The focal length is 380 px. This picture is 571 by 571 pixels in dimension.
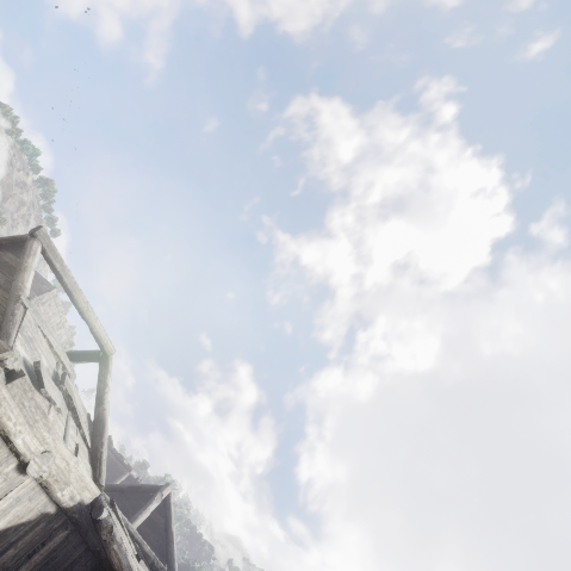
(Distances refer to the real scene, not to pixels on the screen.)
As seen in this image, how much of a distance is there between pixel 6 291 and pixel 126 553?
22.3 ft

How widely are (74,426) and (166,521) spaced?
1086 cm

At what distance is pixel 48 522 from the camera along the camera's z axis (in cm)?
843

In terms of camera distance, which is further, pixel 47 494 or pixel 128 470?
pixel 128 470

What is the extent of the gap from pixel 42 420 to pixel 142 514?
34.8 ft

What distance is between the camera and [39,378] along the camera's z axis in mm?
7683

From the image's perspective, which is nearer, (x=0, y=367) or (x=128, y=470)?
(x=0, y=367)

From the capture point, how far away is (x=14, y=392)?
7.06m

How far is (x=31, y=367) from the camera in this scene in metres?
7.83

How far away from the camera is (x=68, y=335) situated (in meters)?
28.7

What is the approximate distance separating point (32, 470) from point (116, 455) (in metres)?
29.5

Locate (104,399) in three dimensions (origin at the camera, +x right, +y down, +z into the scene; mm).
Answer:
(-5853, 3647, 11688)

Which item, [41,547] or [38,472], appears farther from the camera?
[41,547]

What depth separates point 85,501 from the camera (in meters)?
9.11

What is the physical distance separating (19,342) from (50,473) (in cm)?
303

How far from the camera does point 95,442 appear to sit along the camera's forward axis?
10371 millimetres

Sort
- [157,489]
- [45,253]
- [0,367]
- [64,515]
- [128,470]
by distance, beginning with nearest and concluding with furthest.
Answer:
[0,367] → [64,515] → [45,253] → [157,489] → [128,470]

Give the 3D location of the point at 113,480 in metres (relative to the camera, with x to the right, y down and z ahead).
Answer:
(-15.89, 17.81, 33.36)

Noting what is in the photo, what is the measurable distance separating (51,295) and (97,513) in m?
21.4

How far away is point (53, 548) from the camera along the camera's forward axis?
8718 millimetres

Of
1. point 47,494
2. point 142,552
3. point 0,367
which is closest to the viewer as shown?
point 0,367

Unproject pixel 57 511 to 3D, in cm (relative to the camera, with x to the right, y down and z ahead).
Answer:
(-546, 536, 858)

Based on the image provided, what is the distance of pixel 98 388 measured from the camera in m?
12.1
